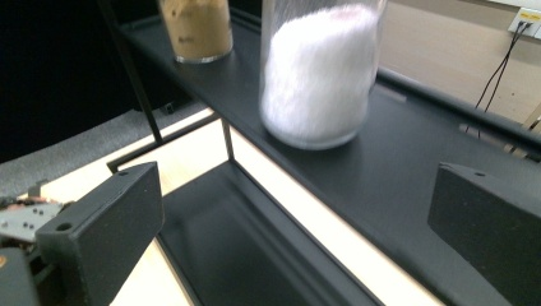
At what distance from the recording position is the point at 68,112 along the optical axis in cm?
128.9

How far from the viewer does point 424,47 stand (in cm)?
176.0

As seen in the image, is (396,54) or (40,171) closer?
(40,171)

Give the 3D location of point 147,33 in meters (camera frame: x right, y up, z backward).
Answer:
(-0.164, 0.160, -0.370)

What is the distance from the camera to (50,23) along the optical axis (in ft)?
3.569

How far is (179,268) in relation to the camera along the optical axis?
0.412m

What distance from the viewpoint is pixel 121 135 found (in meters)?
1.661

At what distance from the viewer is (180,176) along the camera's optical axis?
0.565 metres

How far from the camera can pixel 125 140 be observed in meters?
1.631

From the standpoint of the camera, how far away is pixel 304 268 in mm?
417

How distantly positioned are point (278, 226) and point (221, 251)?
0.337ft

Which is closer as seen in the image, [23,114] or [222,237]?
[222,237]

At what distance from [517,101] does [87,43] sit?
7.271 feet

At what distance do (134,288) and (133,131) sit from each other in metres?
1.464

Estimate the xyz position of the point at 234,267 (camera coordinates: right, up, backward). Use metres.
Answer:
(-0.054, -0.172, -0.416)

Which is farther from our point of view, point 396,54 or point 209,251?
point 396,54

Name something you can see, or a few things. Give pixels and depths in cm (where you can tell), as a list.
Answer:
- brown jar (197, 24)
- white jar (315, 70): 18.1 cm

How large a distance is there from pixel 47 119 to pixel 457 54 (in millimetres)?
2209
